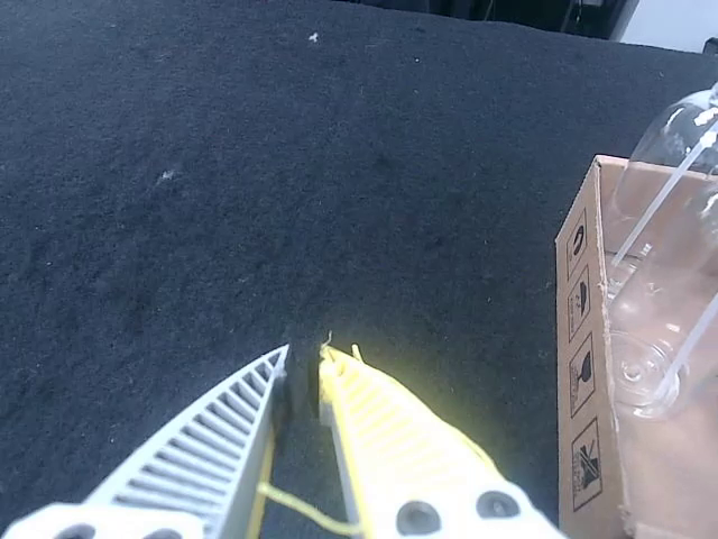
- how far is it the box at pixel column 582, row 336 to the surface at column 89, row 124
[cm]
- 27.8 cm.
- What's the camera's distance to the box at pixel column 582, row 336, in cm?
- 18.0 cm.
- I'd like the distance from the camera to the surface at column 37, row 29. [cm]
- 35.6 cm.
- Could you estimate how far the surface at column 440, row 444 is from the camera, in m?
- 0.090 m.
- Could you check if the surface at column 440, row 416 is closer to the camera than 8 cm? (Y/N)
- N.
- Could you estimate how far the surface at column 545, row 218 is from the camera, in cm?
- 25.2 cm.
